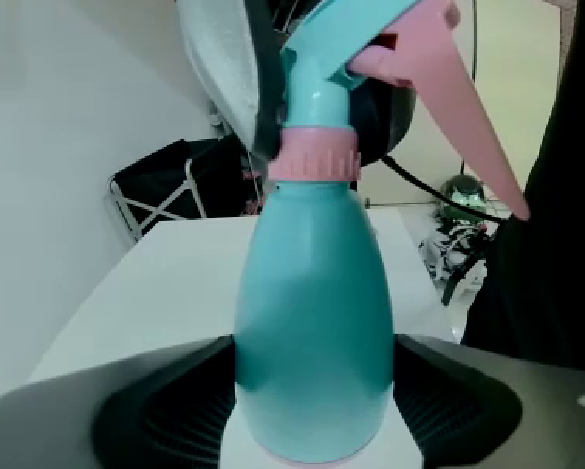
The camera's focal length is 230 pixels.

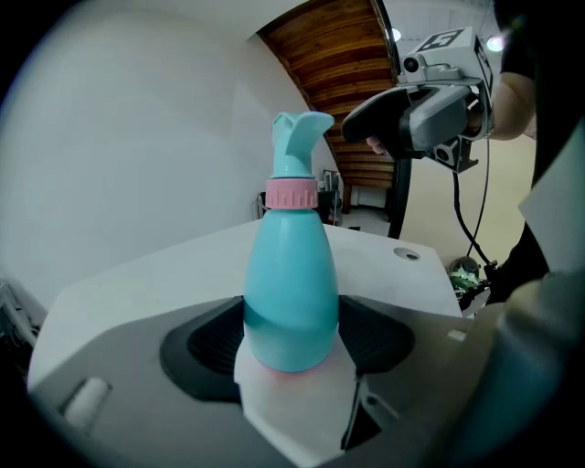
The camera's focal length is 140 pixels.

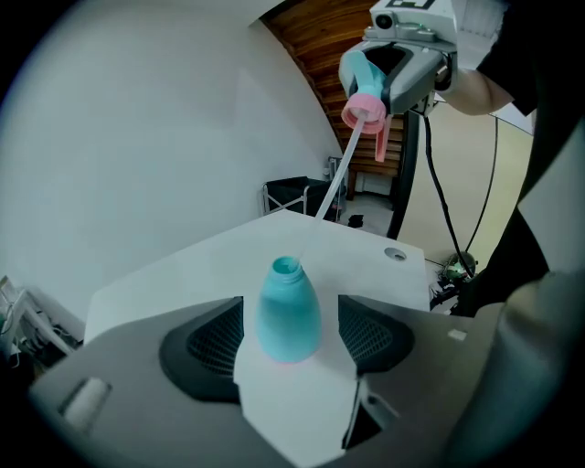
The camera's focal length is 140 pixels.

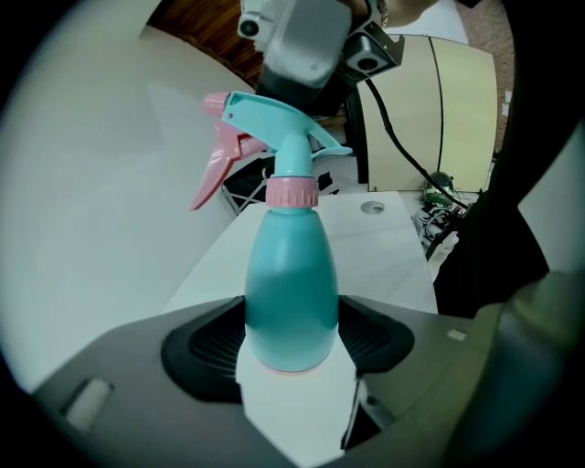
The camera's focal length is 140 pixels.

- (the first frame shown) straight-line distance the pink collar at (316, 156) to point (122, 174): 135.8 cm
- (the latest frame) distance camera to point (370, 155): 131.5 cm
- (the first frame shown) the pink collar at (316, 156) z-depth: 6.0 cm
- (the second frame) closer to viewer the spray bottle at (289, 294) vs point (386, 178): the spray bottle at (289, 294)
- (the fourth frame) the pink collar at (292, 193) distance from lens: 6.5 cm
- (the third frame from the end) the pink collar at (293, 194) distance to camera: 6.4 cm
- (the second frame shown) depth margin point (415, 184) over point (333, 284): 103.2 cm
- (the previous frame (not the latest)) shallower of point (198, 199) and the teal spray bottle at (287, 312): the teal spray bottle at (287, 312)
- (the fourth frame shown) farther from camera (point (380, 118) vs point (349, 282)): point (380, 118)
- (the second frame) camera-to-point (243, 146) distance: 105.8 cm
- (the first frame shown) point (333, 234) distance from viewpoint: 6.2 cm
